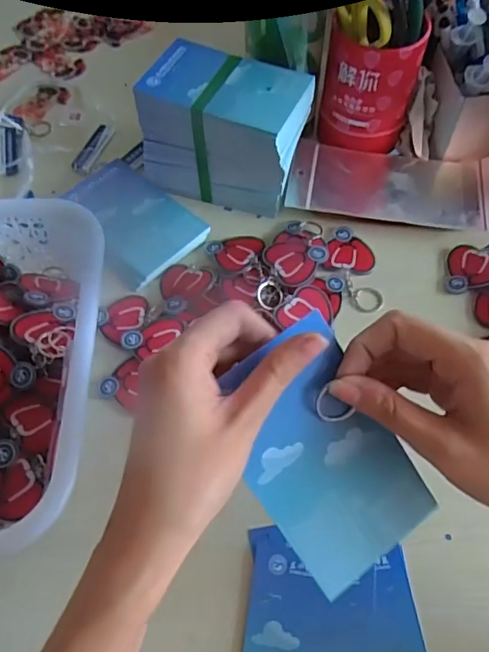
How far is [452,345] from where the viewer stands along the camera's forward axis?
24.0 centimetres

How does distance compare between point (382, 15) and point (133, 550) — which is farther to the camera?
point (382, 15)

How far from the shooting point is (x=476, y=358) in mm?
235

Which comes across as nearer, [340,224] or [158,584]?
[158,584]

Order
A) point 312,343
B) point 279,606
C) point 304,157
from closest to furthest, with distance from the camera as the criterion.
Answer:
1. point 312,343
2. point 279,606
3. point 304,157

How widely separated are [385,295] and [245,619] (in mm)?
283

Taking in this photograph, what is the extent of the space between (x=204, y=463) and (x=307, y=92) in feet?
1.16

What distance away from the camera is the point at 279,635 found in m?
0.33

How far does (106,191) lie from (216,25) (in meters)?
0.33

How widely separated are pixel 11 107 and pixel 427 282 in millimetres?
500

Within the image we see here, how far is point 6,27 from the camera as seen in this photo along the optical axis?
0.69m

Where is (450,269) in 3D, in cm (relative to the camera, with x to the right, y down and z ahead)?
(18.9, -5.2, 47.4)

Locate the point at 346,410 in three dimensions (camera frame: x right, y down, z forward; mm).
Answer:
(53, 44, 269)

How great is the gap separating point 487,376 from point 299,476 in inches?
4.11

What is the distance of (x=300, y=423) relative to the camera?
0.27 meters

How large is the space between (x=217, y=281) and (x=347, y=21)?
267 millimetres

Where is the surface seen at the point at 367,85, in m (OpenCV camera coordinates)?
(0.113, -0.222, 0.476)

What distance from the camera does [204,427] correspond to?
0.734ft

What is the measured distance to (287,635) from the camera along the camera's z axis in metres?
0.33

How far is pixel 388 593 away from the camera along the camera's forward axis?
339 mm

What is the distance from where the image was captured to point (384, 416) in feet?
0.82

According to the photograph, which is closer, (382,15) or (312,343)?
(312,343)

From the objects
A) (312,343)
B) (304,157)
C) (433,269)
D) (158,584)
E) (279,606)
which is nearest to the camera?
(158,584)
